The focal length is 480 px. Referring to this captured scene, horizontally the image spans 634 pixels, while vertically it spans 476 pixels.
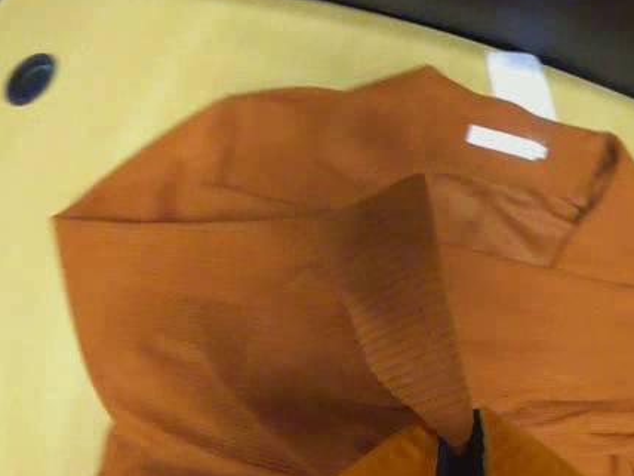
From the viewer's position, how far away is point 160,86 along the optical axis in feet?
1.15

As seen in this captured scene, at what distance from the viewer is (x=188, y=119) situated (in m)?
0.34

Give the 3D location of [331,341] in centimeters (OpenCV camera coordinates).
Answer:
(0.6, 7.0, 28.1)

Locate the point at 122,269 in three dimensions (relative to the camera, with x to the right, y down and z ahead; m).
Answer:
(-0.138, 0.025, 0.312)

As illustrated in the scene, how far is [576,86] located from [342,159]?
0.665 feet

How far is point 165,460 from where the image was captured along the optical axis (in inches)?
11.01

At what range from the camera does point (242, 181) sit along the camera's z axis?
32.4cm

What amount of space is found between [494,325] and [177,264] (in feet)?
0.71

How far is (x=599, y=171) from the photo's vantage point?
300mm

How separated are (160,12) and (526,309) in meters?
0.41

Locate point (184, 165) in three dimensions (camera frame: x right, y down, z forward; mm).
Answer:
(-97, -56, 327)

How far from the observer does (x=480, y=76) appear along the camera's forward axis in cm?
33.0

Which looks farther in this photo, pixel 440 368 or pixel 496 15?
pixel 496 15

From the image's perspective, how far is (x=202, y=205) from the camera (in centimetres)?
32.1

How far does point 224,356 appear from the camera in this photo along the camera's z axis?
292 millimetres

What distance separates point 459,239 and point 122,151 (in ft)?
0.86

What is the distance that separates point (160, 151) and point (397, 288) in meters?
0.25

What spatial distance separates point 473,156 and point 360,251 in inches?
7.70

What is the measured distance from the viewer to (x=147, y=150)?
0.33 meters

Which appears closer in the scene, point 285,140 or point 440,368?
point 440,368

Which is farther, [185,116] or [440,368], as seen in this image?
[185,116]
